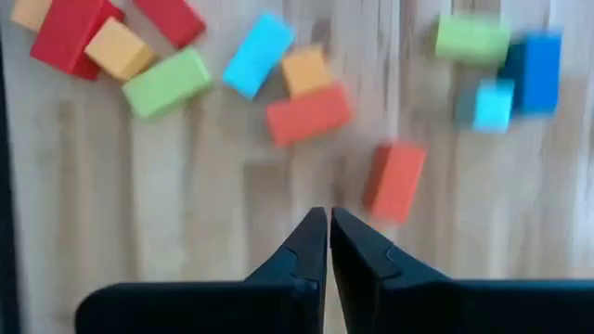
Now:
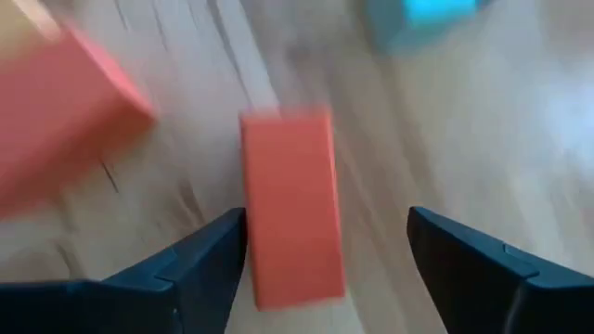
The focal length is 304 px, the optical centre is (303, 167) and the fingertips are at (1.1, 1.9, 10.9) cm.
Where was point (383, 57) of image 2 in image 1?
[455, 130]
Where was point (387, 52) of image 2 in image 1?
[458, 128]
